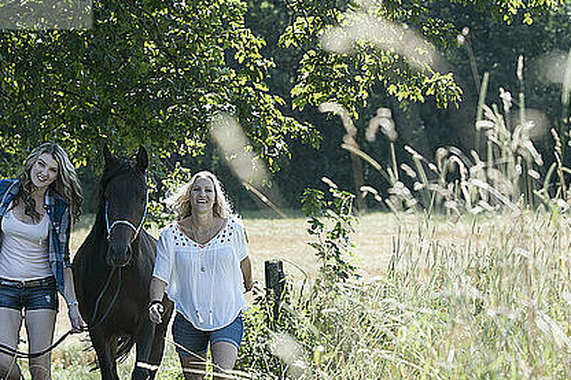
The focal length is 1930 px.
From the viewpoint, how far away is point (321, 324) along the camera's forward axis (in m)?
13.1

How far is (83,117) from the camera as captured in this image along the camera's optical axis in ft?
58.1

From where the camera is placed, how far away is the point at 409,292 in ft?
28.8

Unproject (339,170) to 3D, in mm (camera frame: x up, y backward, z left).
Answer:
(701, -70432, -1978)

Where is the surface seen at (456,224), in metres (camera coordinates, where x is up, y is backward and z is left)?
(-0.15, -8.48, -0.75)

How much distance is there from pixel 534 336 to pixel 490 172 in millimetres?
667

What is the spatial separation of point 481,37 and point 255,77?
188 ft

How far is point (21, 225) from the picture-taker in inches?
449

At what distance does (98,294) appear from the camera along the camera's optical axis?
501 inches

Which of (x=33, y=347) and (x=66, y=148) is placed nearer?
(x=33, y=347)

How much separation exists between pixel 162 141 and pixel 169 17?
127cm

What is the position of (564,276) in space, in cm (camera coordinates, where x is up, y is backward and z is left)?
(-36, -803, -116)

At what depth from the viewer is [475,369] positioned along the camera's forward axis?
7.07 m

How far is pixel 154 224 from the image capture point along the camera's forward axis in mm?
22242

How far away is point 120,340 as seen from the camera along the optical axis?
13689mm

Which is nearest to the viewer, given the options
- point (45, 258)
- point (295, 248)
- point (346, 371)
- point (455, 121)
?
point (346, 371)

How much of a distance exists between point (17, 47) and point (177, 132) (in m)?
2.03

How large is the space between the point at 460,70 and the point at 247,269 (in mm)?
60587

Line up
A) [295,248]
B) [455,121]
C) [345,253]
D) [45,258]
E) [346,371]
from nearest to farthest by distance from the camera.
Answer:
1. [346,371]
2. [45,258]
3. [345,253]
4. [295,248]
5. [455,121]

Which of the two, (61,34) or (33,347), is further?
(61,34)

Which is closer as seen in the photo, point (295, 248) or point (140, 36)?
point (140, 36)

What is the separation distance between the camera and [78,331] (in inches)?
453

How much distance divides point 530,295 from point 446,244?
1.53 meters
